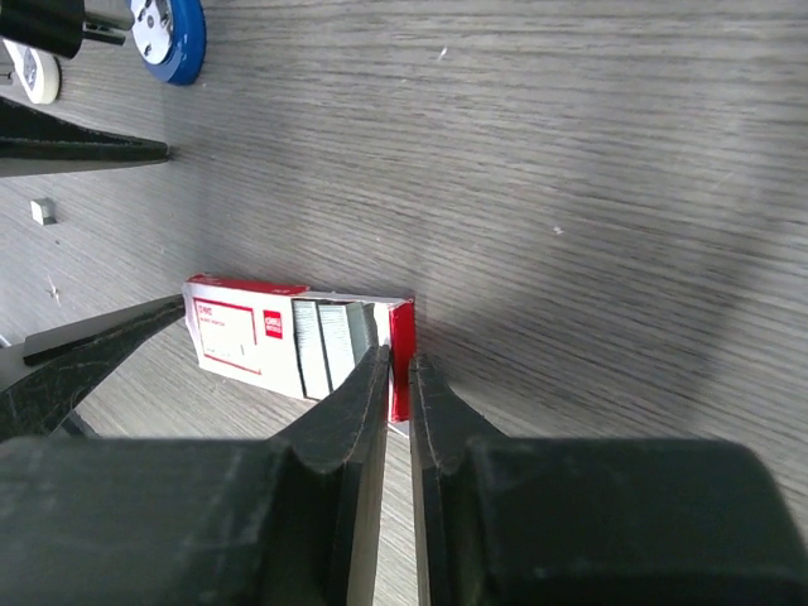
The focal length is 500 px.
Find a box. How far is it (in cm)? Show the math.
Pixel: (293, 341)
Edges: (290, 396), (304, 285)
Size in pixels = √((304 − 290)² + (396 − 285)²) = 112 px
Real size ≈ 4.0 cm
Depth = focal length × real size / size in pixels = 500 × 4.0 / 112 = 17.9 cm
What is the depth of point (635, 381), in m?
0.11
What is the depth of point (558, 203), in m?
0.12
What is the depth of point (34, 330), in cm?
39.3
